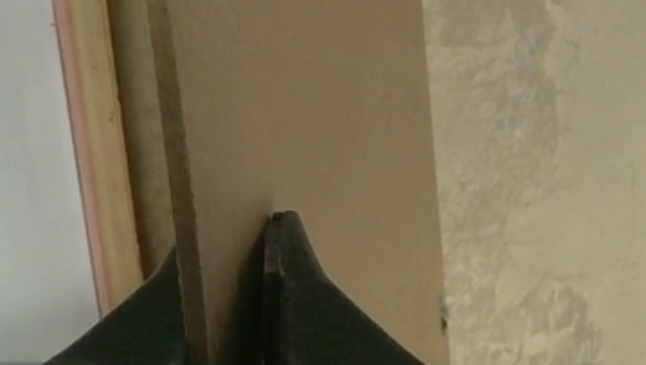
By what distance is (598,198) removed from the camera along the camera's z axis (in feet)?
1.52

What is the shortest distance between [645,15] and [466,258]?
175mm

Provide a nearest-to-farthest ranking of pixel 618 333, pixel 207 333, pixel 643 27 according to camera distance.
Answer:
pixel 207 333 < pixel 643 27 < pixel 618 333

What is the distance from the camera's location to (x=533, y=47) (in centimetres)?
41.1

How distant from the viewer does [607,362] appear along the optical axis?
19.69 inches

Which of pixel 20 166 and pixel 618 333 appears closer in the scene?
pixel 20 166

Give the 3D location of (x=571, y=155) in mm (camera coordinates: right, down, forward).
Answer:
(135, -15, 444)

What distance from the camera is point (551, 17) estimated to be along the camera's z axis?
41.4 cm

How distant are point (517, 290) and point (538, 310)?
2.3cm

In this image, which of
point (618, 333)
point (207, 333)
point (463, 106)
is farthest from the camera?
point (618, 333)

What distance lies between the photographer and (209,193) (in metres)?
0.10

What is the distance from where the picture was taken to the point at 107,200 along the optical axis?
289 mm

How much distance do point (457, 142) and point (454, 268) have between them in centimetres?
6.6

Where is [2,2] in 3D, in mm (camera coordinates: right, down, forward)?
(-113, -63, 263)

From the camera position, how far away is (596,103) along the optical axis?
44.6 cm

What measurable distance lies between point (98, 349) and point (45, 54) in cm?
21.8

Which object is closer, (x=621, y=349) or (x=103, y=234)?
(x=103, y=234)

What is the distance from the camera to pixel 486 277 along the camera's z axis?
42.8 centimetres

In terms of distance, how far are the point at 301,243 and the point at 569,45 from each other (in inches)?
13.33

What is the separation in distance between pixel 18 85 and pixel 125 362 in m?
0.22

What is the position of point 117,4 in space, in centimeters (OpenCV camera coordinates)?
(-7.7, -6.7, 28.5)

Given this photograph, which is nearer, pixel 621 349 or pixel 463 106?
pixel 463 106

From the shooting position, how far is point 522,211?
432mm
